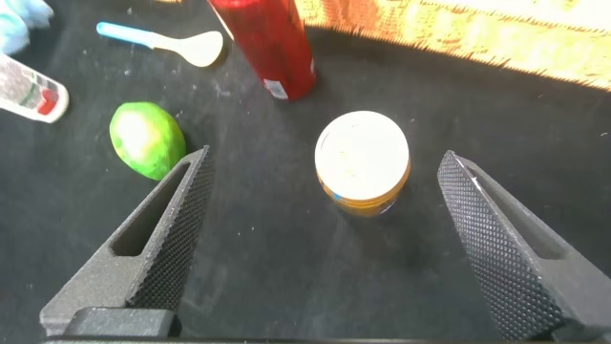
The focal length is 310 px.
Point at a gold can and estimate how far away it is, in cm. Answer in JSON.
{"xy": [363, 160], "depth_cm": 19.9}
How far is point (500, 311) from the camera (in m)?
0.09
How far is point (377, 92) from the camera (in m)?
0.30
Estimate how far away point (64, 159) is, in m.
0.37
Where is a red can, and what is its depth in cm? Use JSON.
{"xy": [264, 43], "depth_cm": 23.0}
